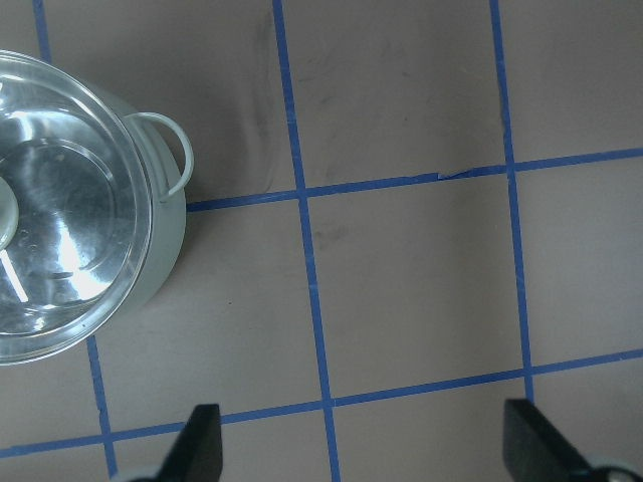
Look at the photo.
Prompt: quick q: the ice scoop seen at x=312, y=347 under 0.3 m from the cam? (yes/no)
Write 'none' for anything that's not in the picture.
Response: none

Prompt: Locate the lid with one point. Write 'none' for anything that's not in the picture.
Response: x=70, y=221

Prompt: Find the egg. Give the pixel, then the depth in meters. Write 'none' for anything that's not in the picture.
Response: none

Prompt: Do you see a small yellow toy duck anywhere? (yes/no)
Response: No.

